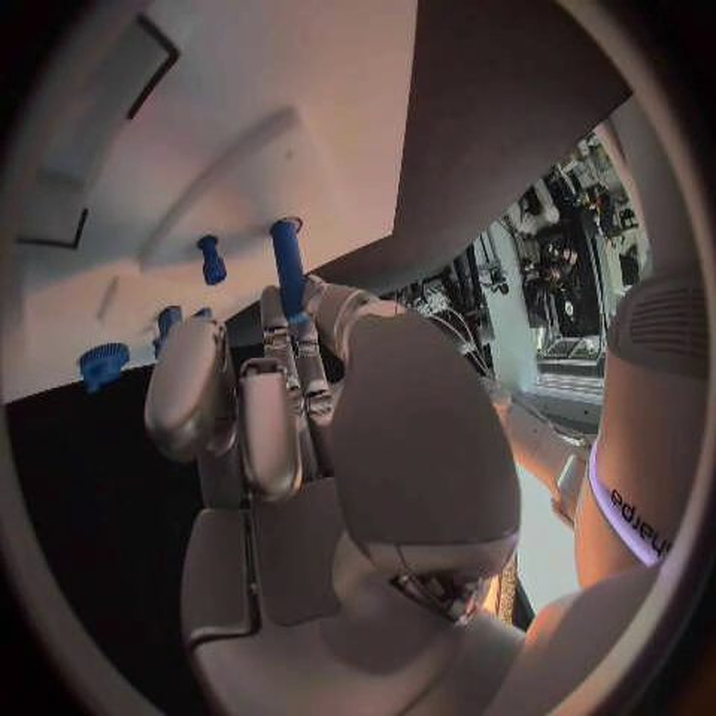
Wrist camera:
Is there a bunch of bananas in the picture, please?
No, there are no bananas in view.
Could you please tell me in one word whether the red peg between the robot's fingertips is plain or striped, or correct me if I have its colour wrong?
Blue
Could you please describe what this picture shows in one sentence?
A grey robotic hand holds a blue peg at a pale panel that has other blue parts on it, with a cluttered workspace in the background.
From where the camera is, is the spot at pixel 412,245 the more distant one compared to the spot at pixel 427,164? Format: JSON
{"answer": true}
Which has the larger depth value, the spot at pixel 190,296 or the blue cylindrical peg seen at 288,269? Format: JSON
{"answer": "spot at pixel 190,296"}
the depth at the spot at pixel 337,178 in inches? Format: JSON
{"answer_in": 4.0}
